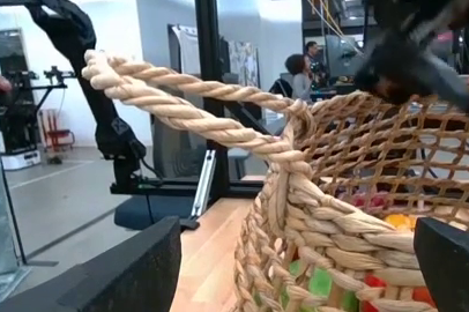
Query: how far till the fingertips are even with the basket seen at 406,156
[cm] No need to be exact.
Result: Roughly 29 centimetres
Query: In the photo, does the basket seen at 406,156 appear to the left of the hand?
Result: No
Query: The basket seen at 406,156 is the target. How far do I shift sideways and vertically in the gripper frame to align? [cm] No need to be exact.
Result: Right: 14 centimetres, down: 8 centimetres
